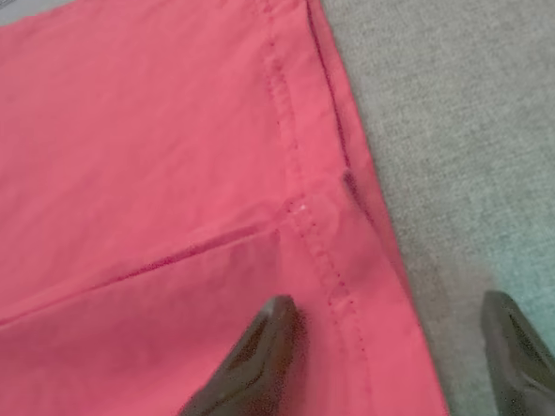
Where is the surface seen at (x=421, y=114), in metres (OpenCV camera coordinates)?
(0.039, -0.026, 0.125)

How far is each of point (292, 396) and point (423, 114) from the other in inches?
3.17

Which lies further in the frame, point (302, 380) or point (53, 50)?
point (53, 50)

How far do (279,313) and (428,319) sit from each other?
3.2 cm

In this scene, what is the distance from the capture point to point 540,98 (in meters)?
0.112

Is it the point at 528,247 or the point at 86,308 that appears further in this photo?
the point at 86,308

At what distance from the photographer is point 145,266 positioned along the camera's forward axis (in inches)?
4.79

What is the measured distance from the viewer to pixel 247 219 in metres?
0.119

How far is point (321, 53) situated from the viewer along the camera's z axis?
0.151m

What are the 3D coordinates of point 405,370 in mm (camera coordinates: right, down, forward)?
(24, 32, 85)

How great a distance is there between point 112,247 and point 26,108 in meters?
0.089

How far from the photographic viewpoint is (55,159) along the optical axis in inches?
6.74

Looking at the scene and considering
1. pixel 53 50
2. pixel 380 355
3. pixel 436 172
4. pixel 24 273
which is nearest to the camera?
pixel 380 355

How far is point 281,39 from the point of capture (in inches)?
6.10

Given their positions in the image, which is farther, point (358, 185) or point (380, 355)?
point (358, 185)

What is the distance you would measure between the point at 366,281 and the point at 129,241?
0.069 meters

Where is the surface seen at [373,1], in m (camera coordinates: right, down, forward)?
(0.032, -0.069, 0.161)

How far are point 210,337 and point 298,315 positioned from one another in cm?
2.2

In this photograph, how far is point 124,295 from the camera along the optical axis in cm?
11.9

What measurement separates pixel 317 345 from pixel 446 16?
109mm

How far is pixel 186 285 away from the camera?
0.115 metres

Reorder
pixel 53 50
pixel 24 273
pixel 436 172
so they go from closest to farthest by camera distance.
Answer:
pixel 436 172, pixel 24 273, pixel 53 50

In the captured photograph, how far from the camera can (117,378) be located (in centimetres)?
11.5
